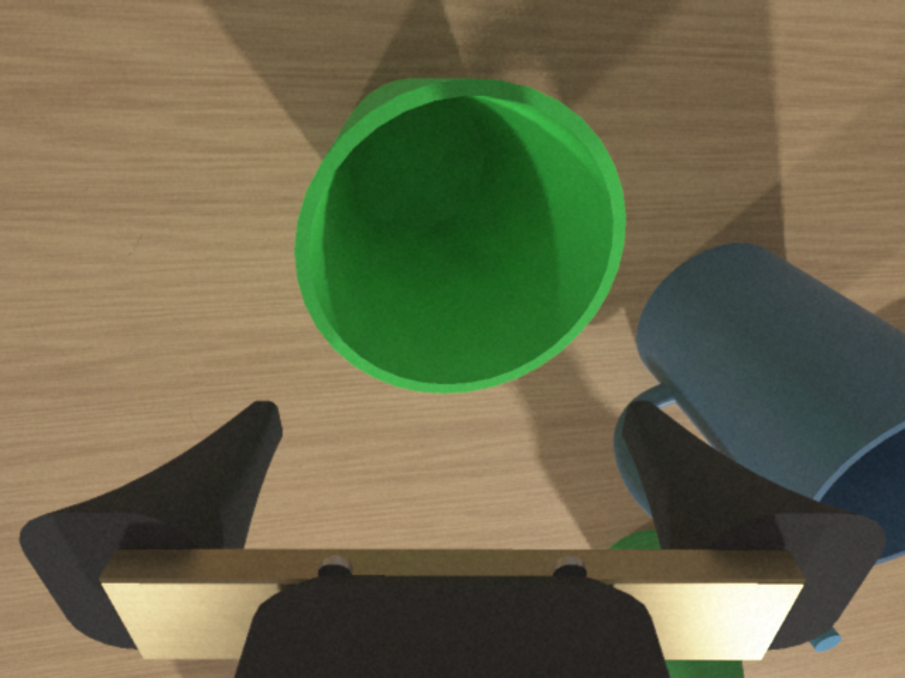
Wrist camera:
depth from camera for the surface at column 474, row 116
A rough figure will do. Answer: About 7 inches.
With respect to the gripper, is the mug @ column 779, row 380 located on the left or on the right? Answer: That's right.
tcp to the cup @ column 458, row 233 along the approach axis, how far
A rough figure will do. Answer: 3 inches.
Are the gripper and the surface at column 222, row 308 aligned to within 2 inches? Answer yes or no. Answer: no
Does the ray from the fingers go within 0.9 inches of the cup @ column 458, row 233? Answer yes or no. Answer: yes
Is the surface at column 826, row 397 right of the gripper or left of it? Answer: Right, that's it.
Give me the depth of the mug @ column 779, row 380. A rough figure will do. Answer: Maybe 7 inches.
